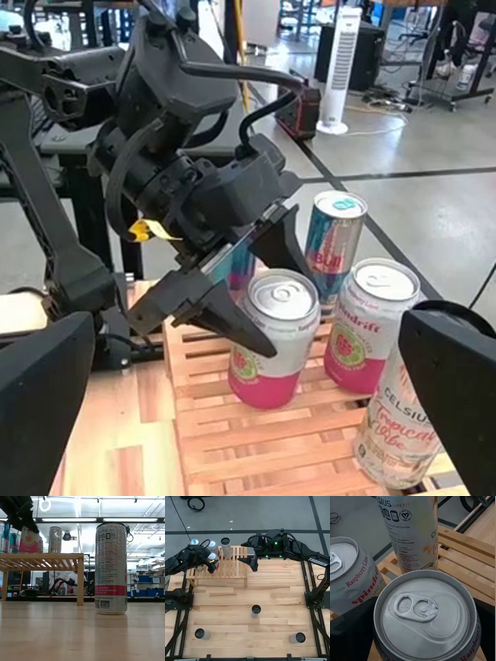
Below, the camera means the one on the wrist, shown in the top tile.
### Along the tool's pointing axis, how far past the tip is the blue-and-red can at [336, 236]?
32.2 centimeters.

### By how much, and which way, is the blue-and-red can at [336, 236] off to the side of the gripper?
Right 11.5 centimeters.

